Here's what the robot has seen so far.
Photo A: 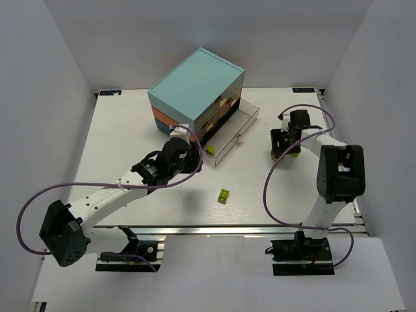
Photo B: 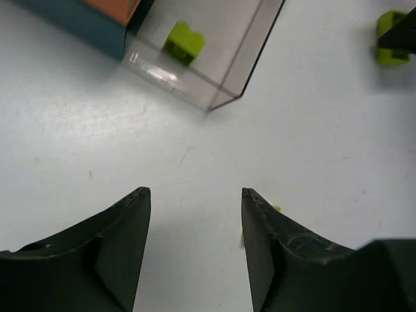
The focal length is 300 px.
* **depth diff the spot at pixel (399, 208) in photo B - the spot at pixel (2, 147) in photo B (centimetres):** 14.5
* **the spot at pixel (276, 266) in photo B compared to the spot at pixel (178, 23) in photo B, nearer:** spot at pixel (276, 266) in photo B
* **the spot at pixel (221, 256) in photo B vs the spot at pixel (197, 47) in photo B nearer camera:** spot at pixel (197, 47) in photo B
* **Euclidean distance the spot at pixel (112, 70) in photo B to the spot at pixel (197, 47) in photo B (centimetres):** 8.6
